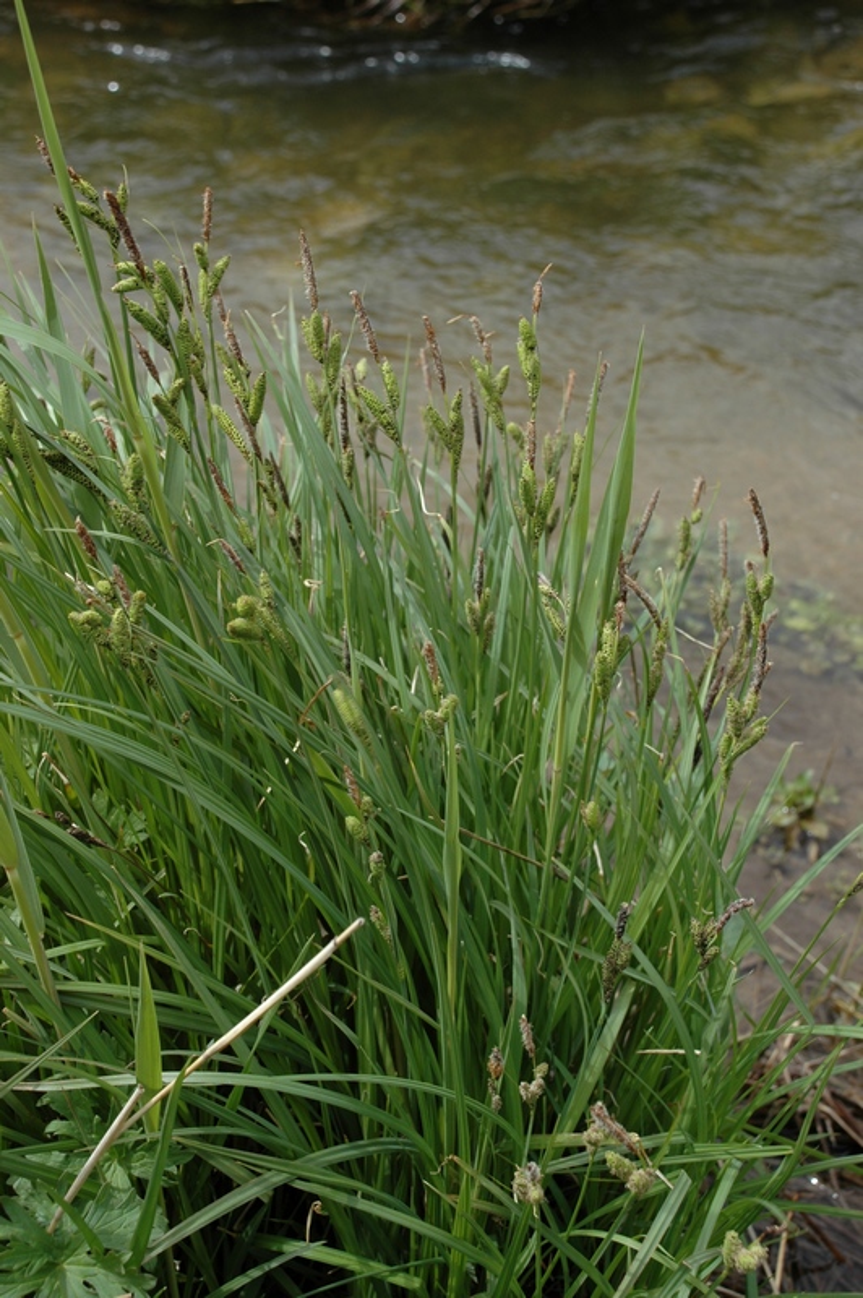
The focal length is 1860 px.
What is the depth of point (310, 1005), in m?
1.290
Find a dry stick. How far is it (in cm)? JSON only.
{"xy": [193, 1066], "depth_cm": 102.5}
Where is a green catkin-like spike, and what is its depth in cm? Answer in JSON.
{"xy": [529, 361], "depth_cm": 112.4}
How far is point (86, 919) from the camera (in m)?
1.256
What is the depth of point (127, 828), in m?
1.337
